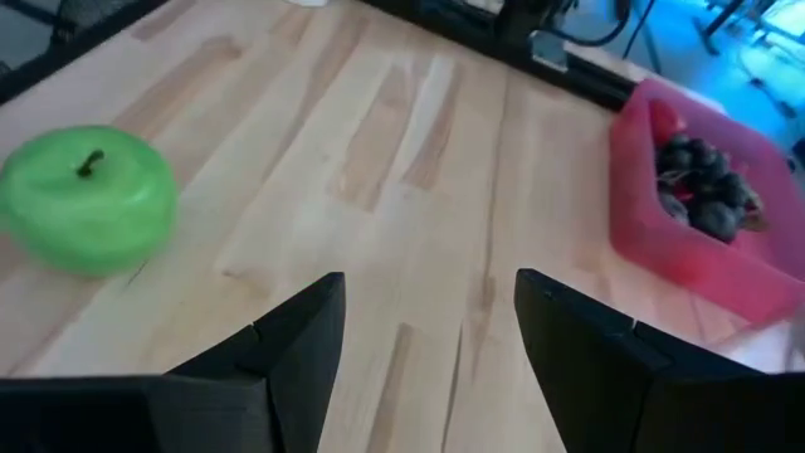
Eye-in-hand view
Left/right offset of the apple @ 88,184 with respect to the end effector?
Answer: About 16.6 centimeters to the left, I think.
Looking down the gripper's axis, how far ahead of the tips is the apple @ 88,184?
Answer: Estimated 10.0 centimeters.
